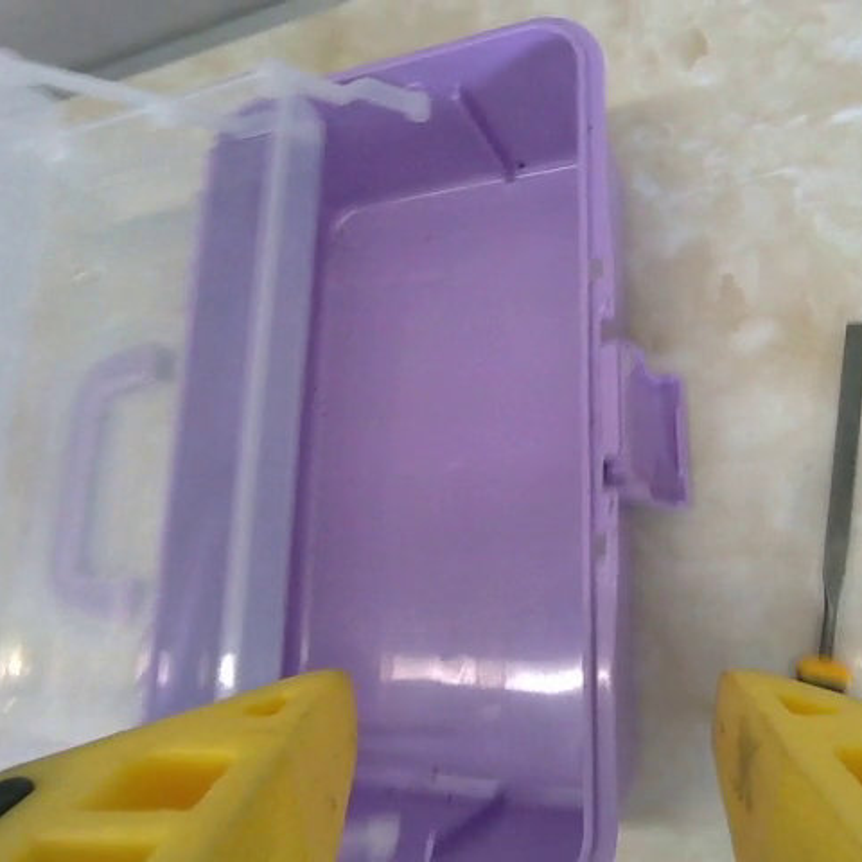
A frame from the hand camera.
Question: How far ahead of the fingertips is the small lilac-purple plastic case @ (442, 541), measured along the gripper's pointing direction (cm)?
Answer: approx. 16.6 cm

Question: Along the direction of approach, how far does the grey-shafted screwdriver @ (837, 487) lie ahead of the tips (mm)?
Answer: approx. 138 mm

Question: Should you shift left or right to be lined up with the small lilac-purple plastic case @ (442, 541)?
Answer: left

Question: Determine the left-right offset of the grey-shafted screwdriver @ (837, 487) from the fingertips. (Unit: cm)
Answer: right 10.4 cm

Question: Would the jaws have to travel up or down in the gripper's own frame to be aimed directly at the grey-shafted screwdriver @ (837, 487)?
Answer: down

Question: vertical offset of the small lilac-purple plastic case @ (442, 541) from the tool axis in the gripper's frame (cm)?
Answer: down 8.6 cm

